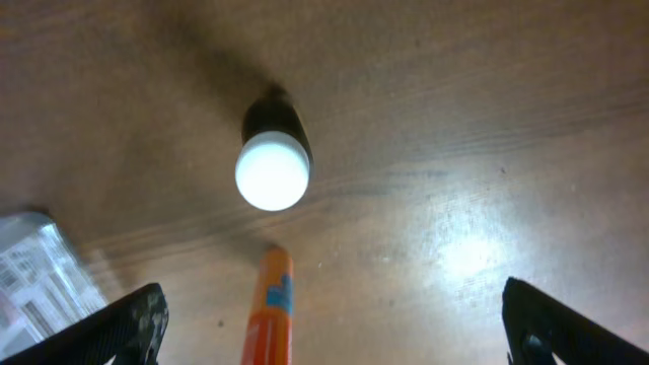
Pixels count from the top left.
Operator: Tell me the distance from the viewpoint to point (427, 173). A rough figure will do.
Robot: 0.26m
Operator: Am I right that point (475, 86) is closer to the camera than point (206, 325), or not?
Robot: yes
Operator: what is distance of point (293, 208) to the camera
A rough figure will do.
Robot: 0.26m
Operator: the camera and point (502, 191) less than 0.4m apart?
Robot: yes
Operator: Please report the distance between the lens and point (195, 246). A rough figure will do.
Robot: 0.26m
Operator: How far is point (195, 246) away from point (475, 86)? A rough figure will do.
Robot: 0.25m
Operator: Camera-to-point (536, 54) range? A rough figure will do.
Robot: 0.23m
